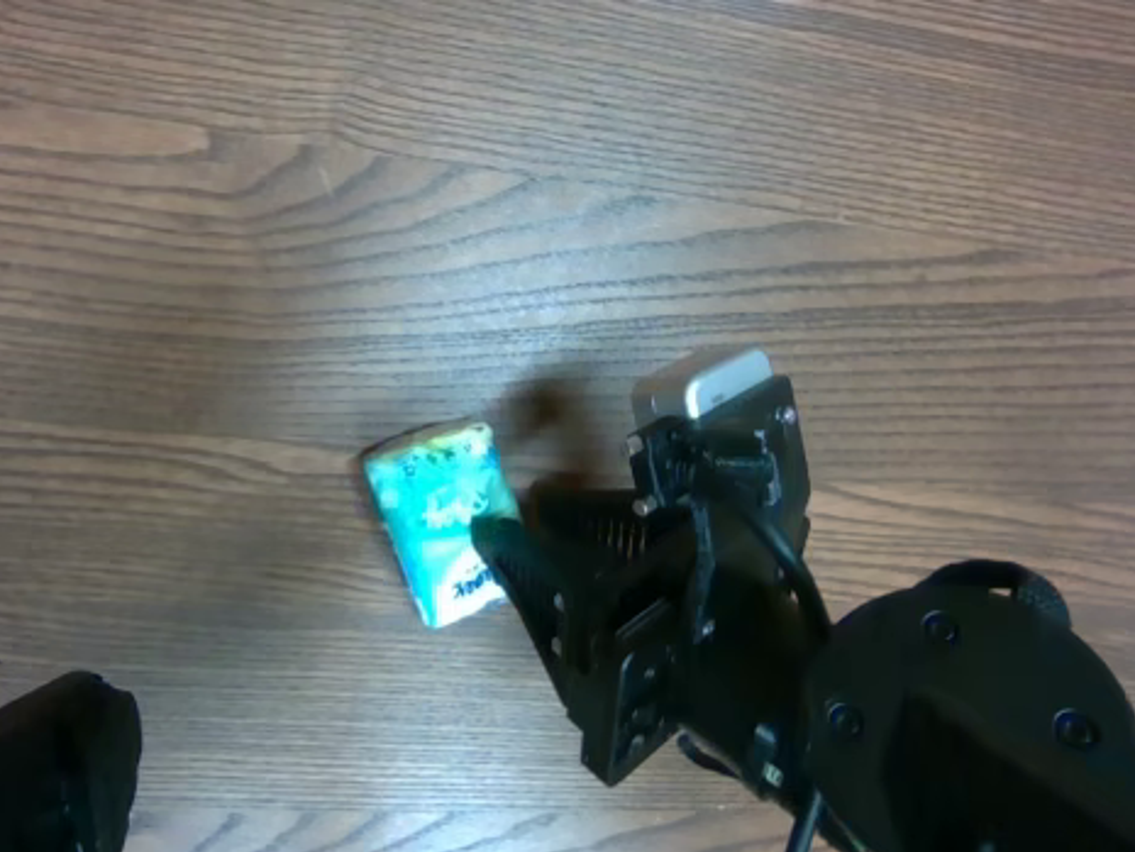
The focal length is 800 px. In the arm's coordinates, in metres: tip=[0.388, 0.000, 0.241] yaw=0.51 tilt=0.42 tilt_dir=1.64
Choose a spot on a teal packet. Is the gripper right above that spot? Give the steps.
Teal packet: pixel (433, 472)
Spot straight below the gripper: (396, 488)
Error right in the picture ≈ 0.015 m
Error up in the picture ≈ 0.006 m
Picture right, in the arm's axes = (cos(yaw), sin(yaw)) = (cos(0.51), sin(0.51)) = (0.873, 0.488)
Picture up, in the arm's axes = (-sin(yaw), cos(yaw)) = (-0.488, 0.873)
Move = error right × picture right + error up × picture up = 0.015 × (0.873, 0.488) + 0.006 × (-0.488, 0.873) = (0.010, 0.013) m
New position = tip + move = (0.388, 0.000) + (0.010, 0.013) = (0.398, 0.013) m
Length of the move = √(0.010² + 0.013²) = 0.016 m
Lined up (within 0.02 m)? 0.016 < 0.02, so yes
